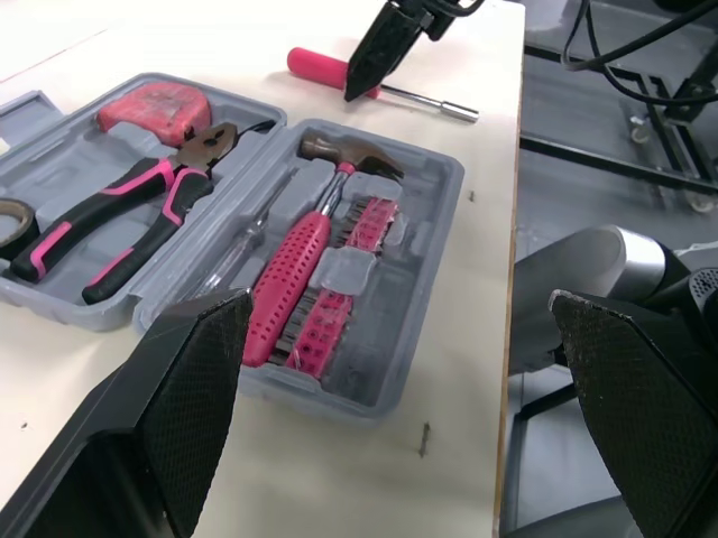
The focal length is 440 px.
- Estimate the distance from the camera to point (150, 214).
- 0.244 meters
- How do point (413, 38) and point (295, 371) compare, which is closer to the camera?
- Point (295, 371)
- Compare the depth of point (487, 265) and point (451, 368). Which is farther?
- Point (487, 265)
- Which is at a greater distance from the camera, point (181, 369) or point (412, 109)?
- Point (412, 109)
- How much is the distance from point (487, 265) to point (295, 371)?
- 0.138 meters
- Kindly provide the distance between point (150, 214) and point (413, 38).
- 0.234 meters
